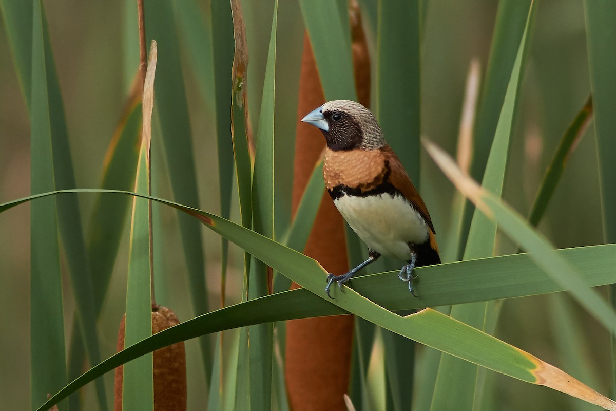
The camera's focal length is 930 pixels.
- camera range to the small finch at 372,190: 44 cm
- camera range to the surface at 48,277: 45 cm
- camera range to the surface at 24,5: 48 cm
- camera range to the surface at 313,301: 38 cm
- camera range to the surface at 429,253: 47 cm
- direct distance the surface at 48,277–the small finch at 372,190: 16 cm
